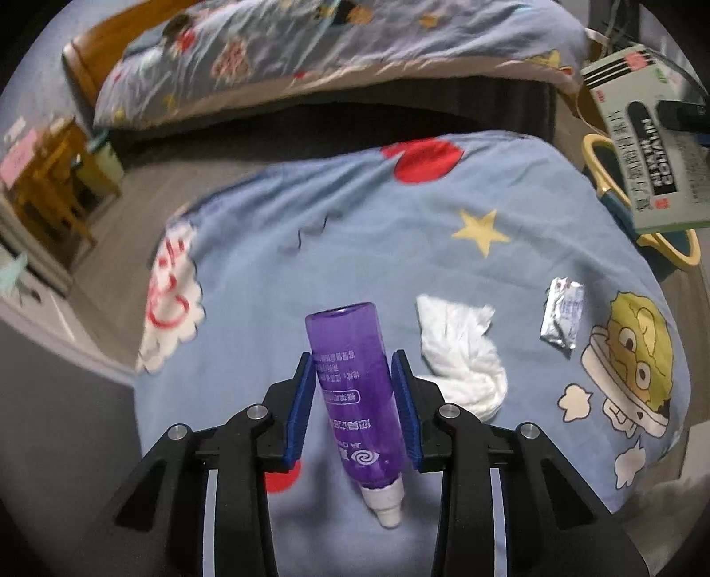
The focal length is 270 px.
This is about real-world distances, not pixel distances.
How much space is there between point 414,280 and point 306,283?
0.259 ft

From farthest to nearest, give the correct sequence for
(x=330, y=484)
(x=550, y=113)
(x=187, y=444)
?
1. (x=550, y=113)
2. (x=330, y=484)
3. (x=187, y=444)

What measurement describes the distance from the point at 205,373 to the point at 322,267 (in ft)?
0.388

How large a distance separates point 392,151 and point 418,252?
0.121m

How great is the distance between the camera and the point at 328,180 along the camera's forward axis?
240 millimetres

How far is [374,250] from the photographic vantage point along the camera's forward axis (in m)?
0.211

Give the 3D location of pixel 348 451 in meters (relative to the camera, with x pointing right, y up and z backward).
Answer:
(-0.003, -0.069, -0.105)

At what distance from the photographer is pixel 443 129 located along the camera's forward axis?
69.0 centimetres

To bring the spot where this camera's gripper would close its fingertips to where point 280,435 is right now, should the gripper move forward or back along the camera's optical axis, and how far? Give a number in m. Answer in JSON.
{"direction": "back", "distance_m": 0.062}

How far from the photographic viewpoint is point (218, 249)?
21.7 cm

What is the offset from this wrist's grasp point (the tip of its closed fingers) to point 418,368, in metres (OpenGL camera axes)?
(0.040, -0.012, -0.034)

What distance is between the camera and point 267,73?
49.3cm

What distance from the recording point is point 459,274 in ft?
0.640

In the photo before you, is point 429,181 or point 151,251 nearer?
point 429,181

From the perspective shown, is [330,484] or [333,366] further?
[330,484]

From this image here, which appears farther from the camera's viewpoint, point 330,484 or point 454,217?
point 454,217

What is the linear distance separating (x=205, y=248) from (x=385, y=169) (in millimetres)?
181

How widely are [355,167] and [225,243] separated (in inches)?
5.52

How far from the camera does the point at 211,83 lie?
1.786ft

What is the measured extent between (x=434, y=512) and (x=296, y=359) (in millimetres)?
133

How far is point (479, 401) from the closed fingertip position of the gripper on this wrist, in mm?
76

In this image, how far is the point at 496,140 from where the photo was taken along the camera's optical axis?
0.266 metres

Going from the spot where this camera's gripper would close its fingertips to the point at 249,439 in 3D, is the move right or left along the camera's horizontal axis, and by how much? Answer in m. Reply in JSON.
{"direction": "left", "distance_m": 0.029}

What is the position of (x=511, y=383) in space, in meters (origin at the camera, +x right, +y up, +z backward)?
(0.103, -0.060, -0.152)

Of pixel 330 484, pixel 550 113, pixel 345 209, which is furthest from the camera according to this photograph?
pixel 550 113

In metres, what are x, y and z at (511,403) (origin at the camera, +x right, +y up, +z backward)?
(0.101, -0.071, -0.145)

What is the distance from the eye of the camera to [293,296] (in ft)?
0.643
